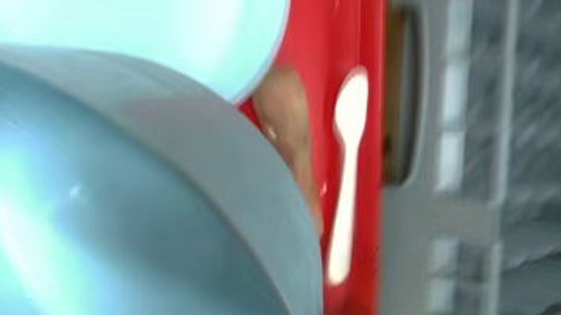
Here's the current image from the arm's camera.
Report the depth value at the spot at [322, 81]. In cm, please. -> Around 36.1 centimeters.
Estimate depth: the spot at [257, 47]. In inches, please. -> About 12.0 inches.
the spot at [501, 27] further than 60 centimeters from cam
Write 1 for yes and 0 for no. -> 0
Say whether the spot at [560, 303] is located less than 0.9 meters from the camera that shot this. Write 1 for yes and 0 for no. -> 1
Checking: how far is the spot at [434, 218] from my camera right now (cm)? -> Around 38.7 centimeters.
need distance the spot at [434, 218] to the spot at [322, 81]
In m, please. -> It's about 0.139 meters.
